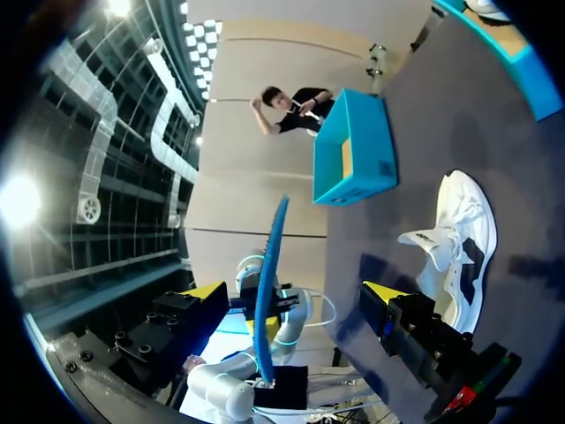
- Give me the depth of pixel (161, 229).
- ~5171 mm
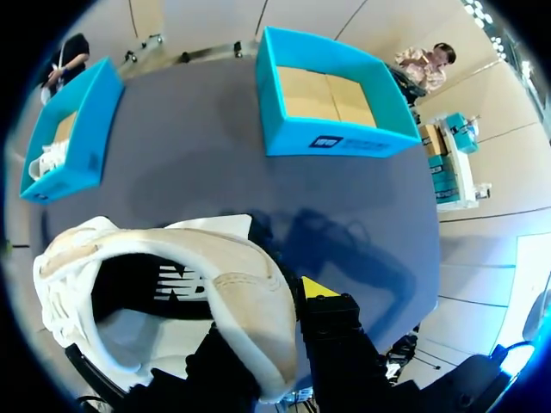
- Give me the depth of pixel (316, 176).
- ~397 mm
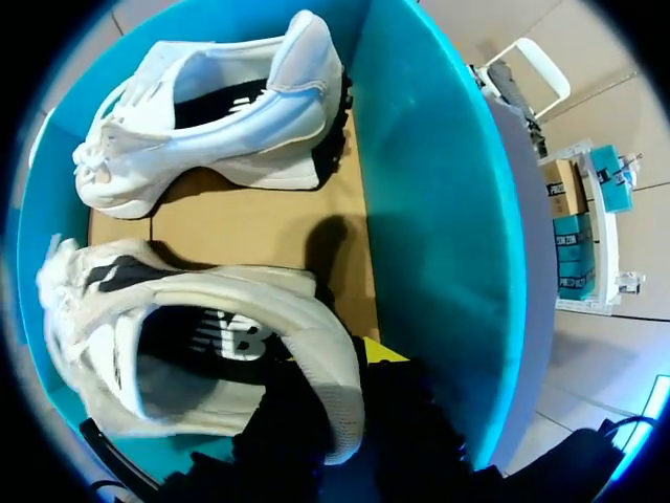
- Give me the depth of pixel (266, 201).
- ~168 mm
